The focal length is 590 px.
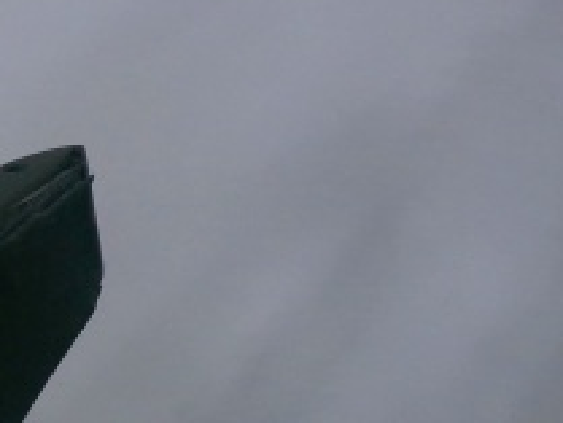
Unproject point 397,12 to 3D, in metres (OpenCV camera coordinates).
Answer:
(0.048, -0.083, 0.237)

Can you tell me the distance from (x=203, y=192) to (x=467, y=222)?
0.094 metres

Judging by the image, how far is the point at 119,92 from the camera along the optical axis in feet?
0.736

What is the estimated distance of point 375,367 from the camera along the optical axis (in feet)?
0.616

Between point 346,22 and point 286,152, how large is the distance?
0.208 ft

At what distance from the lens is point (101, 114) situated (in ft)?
0.726

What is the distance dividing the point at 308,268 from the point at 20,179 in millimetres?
126

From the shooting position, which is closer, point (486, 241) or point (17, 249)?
point (17, 249)

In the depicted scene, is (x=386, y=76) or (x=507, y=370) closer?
(x=507, y=370)

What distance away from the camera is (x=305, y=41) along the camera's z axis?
232 millimetres

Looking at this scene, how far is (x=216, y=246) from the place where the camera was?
20.3 cm

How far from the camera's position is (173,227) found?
0.674 feet

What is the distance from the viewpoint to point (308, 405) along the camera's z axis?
0.184 metres

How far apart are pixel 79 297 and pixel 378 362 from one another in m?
0.122

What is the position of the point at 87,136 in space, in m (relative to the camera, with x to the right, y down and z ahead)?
(-0.070, -0.028, 0.218)

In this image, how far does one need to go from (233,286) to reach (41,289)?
11.9cm

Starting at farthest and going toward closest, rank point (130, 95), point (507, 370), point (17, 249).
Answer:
point (130, 95) → point (507, 370) → point (17, 249)

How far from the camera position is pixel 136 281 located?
0.199 meters

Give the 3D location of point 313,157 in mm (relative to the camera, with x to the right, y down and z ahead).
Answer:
(12, -20, 214)

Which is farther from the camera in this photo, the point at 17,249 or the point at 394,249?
the point at 394,249

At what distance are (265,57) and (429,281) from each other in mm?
107

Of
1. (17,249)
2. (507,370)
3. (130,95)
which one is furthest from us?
(130,95)

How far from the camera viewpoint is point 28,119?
0.724 ft
